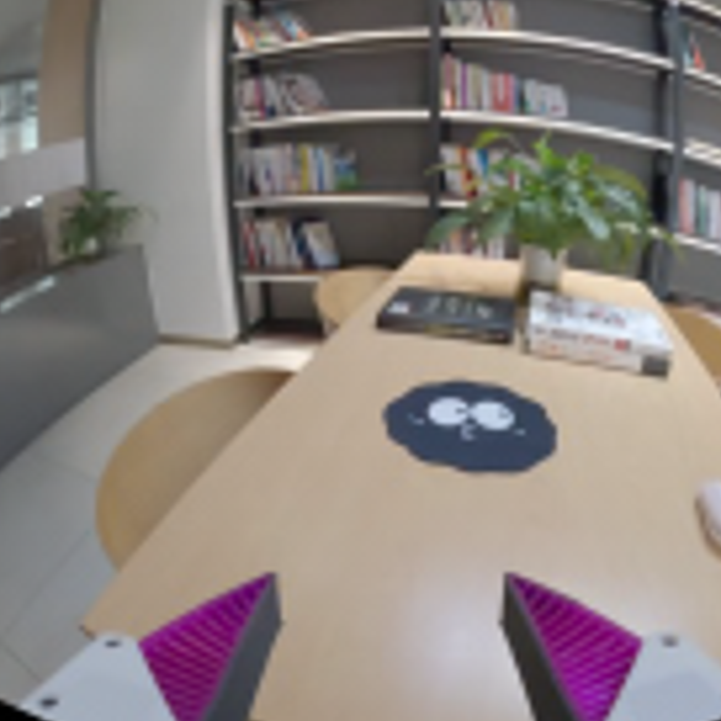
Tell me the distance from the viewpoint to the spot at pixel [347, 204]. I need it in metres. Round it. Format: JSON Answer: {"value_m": 2.52}
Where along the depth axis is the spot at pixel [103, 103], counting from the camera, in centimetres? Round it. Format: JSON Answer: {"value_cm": 226}
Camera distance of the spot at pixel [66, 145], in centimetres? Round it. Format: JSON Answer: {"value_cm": 224}
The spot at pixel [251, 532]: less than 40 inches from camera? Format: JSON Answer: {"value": true}
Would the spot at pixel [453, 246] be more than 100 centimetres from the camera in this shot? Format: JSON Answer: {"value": true}
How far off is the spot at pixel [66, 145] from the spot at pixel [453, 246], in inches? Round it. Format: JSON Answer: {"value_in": 97}
